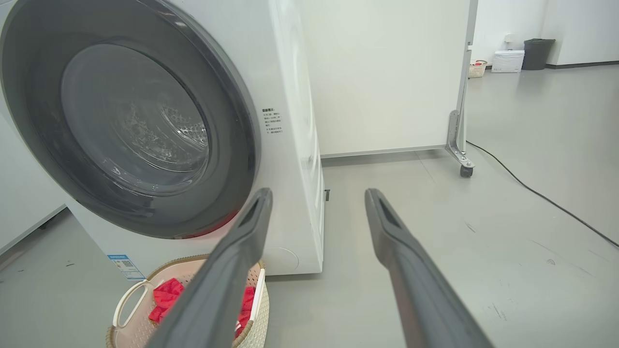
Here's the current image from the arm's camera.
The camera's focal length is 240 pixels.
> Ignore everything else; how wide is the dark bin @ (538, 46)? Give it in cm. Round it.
21 cm
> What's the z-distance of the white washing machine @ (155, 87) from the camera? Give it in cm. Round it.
41 cm
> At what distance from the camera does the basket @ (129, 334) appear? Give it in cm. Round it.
44 cm
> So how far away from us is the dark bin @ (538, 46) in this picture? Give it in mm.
2103 mm
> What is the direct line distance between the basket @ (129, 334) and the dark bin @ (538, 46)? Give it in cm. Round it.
340 cm
